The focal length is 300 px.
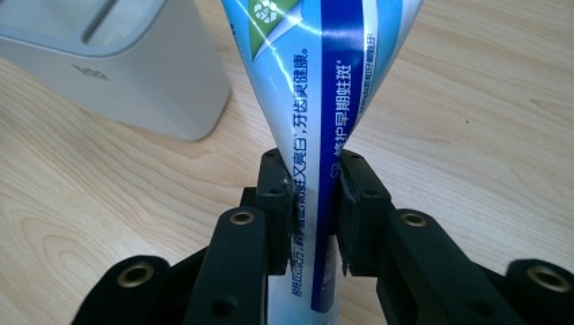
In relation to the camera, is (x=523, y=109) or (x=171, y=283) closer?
(x=171, y=283)

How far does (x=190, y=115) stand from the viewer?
0.21m

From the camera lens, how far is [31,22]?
0.644 ft

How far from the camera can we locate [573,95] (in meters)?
0.23

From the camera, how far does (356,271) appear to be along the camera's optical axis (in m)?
0.08

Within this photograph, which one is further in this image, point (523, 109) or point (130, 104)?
point (523, 109)

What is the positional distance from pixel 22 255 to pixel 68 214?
0.147 feet

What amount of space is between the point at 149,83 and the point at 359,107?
0.14 metres

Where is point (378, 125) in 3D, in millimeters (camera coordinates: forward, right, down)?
(235, 73, -30)

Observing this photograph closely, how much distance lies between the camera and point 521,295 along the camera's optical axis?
0.06m

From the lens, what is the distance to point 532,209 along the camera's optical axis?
0.20 meters

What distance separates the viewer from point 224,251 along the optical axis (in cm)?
6.0

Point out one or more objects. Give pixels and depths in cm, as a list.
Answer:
- toothpaste tube [318,88]: 7.4 cm

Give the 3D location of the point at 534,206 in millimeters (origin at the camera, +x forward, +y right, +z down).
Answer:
(200, 170, 30)

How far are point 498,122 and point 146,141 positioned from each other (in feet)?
0.94

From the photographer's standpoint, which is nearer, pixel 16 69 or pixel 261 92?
pixel 261 92

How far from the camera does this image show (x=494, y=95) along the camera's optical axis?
23.2 centimetres

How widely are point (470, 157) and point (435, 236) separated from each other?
0.18 meters
